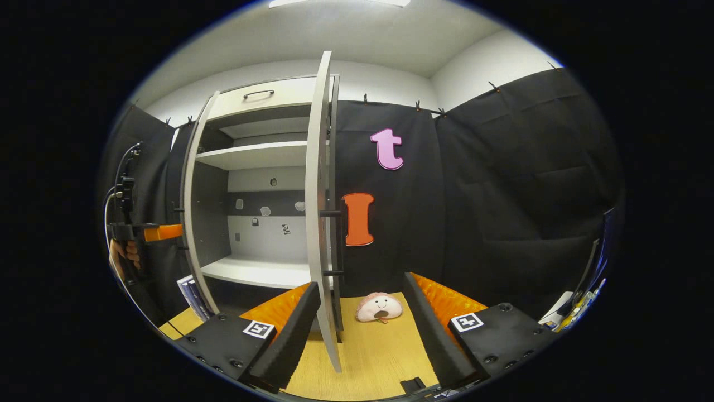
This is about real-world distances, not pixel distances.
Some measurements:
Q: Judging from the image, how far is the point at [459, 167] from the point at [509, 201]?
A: roughly 197 mm
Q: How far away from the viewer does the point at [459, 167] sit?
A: Depth: 462 mm.
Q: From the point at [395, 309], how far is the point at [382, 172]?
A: They're about 408 mm apart.
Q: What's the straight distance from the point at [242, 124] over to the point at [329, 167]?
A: Estimated: 229 mm.
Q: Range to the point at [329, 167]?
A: I'd estimate 236 mm.
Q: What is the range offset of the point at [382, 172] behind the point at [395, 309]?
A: The point at [382, 172] is 165 mm farther back.
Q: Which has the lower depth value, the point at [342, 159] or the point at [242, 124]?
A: The closer one is the point at [242, 124].
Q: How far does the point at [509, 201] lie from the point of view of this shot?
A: 317 mm or so.
